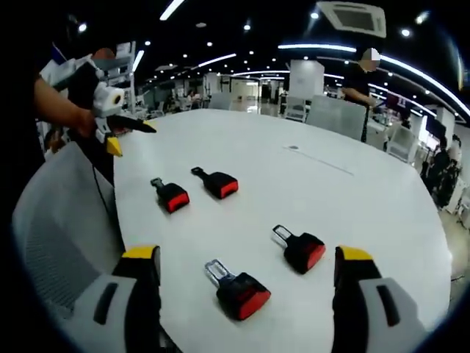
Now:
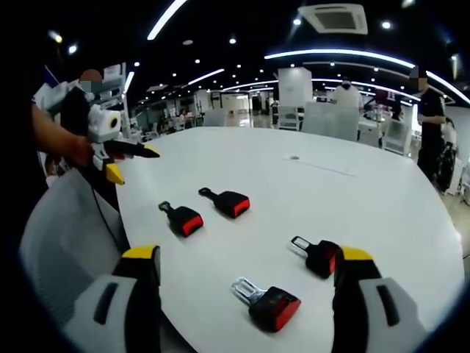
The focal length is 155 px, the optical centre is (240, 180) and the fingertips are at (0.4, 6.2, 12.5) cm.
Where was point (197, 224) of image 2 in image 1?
[182, 201]
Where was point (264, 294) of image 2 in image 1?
[234, 279]
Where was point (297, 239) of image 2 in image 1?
[279, 228]
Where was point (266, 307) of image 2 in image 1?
[233, 293]
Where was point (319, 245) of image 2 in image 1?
[300, 238]
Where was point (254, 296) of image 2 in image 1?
[224, 279]
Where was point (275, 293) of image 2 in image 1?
[244, 280]
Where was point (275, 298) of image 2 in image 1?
[243, 285]
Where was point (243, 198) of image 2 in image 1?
[232, 180]
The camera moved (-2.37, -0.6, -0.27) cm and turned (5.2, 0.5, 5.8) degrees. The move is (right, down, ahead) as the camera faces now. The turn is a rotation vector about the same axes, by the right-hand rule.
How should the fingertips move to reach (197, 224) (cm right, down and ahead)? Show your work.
Same point in image 1: (182, 201)
Lens distortion: small
Corrected for the turn = (182, 201) rotated by (-5.2, -0.5, -5.8) degrees = (183, 222)
Disparity in x = 183 - 197 = -14 px
Pixels from centre = 183 - 240 = -57 px
Depth = (focal length * move right - pixels from centre * move ahead) / disparity = (155 * (-2.37) - (-57) * (-0.27)) / (-14) = (-367.35 - 15.39) / (-14) = -382.74 / (-14) = 27.3 cm
Right of the camera ~ -8.1 cm
Down from the camera ~ 8.3 cm
Offset = (right, down, depth) - fingertips = (-8.1, 8.3, 27.3) - (0.4, 6.2, 12.5) = (-8.5, 2.1, 14.8) cm
Would closing now pinch that exact spot? no
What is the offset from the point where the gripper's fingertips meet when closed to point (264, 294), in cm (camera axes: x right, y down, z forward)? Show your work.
Same point in image 1: (234, 279)
Lens distortion: too large to triangulate
Estimated depth ~ 14.4 cm
Right of the camera ~ 2.8 cm
Down from the camera ~ 13.4 cm
Offset = (right, down, depth) - fingertips = (2.8, 13.4, 14.4) - (0.4, 6.2, 12.5) = (2.4, 7.2, 1.9) cm
Would closing now pinch that exact spot? no
